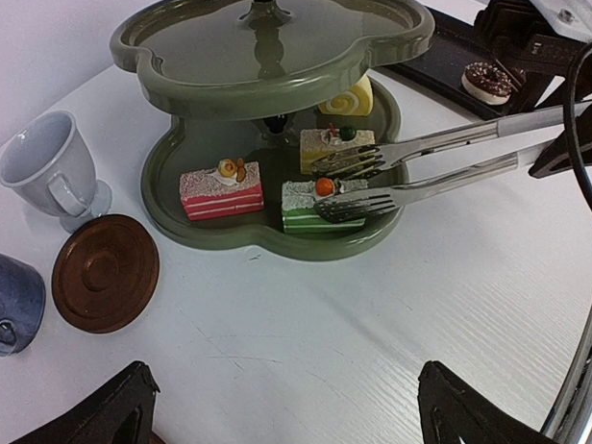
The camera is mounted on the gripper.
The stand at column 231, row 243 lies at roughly 25.8 cm from the camera.
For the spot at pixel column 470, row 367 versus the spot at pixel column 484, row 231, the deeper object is the spot at pixel column 484, row 231.
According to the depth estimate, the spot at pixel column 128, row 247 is 25.5 cm from the camera.
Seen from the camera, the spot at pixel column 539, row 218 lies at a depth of 26.8 cm.
